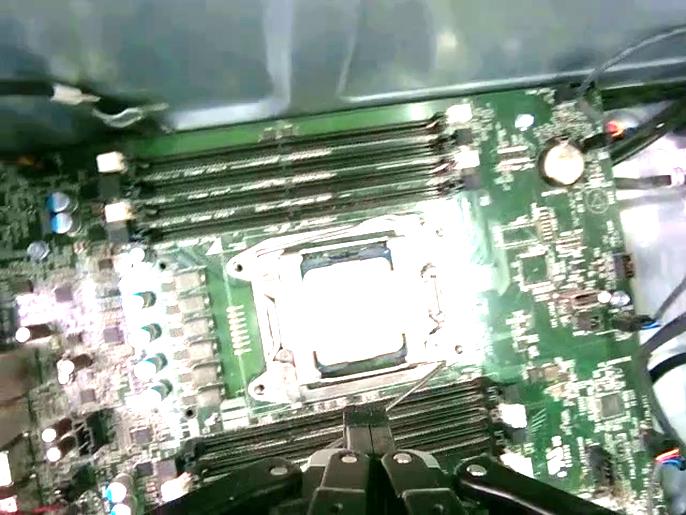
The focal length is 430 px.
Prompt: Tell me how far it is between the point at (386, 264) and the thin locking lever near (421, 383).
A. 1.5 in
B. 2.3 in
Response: B

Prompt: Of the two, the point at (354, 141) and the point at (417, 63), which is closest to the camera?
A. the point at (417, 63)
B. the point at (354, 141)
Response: A

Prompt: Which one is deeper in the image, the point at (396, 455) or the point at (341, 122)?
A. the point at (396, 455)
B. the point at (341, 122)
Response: B

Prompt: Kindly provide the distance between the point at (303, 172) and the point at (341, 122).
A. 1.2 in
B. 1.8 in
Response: A

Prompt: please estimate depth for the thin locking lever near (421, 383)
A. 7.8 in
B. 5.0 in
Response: A

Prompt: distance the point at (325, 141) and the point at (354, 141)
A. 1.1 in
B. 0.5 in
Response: B

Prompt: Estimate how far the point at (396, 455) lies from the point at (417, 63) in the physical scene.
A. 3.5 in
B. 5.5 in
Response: B

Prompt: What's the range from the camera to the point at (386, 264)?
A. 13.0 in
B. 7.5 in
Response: B

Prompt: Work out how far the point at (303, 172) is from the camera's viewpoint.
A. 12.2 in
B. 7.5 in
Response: B

